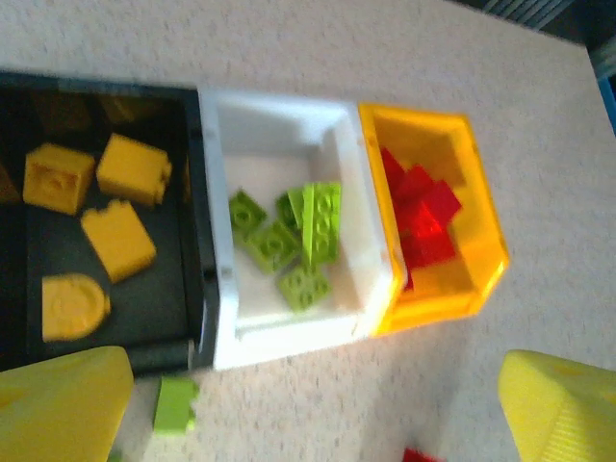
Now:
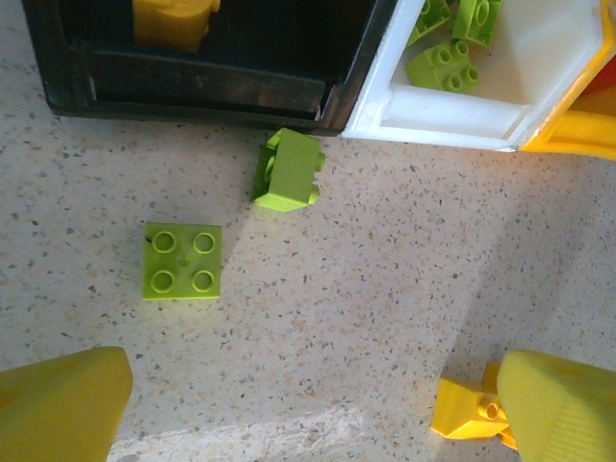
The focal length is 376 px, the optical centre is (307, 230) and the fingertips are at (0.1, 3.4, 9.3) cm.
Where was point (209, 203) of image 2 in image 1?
[120, 433]
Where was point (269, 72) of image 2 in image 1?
[146, 345]
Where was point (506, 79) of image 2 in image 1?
[349, 287]
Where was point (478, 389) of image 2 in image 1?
out of view
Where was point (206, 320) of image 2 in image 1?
out of view
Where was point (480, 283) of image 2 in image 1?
[362, 444]
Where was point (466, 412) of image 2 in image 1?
out of view
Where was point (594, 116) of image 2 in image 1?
[425, 300]
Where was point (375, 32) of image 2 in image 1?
[213, 307]
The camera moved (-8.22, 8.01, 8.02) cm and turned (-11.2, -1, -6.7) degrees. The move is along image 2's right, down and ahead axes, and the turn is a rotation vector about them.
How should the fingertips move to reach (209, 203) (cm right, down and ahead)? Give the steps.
In image 1: (120, 433)
Lens distortion: small
Corrected for the turn = (120, 433) rotated by (11.2, 1, 6.7) degrees = (125, 325)
Shift in y = 325 - 203 = 122 px
Pixels from centre = 325 - 230 = 95 px
Depth = (focal length × move down - pixels from centre × move ahead) / shift = (376 × 8.01 - 95 × 8.02) / 122 = (3011.76 - 761.9) / 122 = 2249.86 / 122 = 18.4 cm
Right of the camera = (x - centre x) × depth / focal length = (209 - 307) × 18.4 / 376 = -4.8 cm
Down from the camera = (y - centre y) × depth / focal length = (203 - 230) × 18.4 / 376 = -1.3 cm
From the fingertips = (right, down, depth) - fingertips = (-4.8, -1.3, 18.4) - (0.1, 3.4, 9.3) = (-4.9, -4.7, 9.1) cm
Would the fingertips close on that exact spot? no
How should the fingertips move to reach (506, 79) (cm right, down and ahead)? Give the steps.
In image 1: (349, 287)
Lens distortion: small
Corrected for the turn = (349, 287) rotated by (11.2, 1, 6.7) degrees = (353, 218)
Shift in x = 353 - 506 = -153 px
Pixels from centre = 353 - 307 = 46 px
Depth = (focal length × move right - pixels from centre × move ahead) / shift = (376 × (-8.22) - 46 × 8.02) / (-153) = (-3090.72 - 368.92) / (-153) = -3459.64 / (-153) = 22.6 cm
Right of the camera ≈ 12.1 cm
Down from the camera ≈ -9.2 cm
From the fingertips = (right, down, depth) - fingertips = (12.1, -9.2, 22.6) - (0.1, 3.4, 9.3) = (12.0, -12.6, 13.3) cm
Would the fingertips close on that exact spot? no
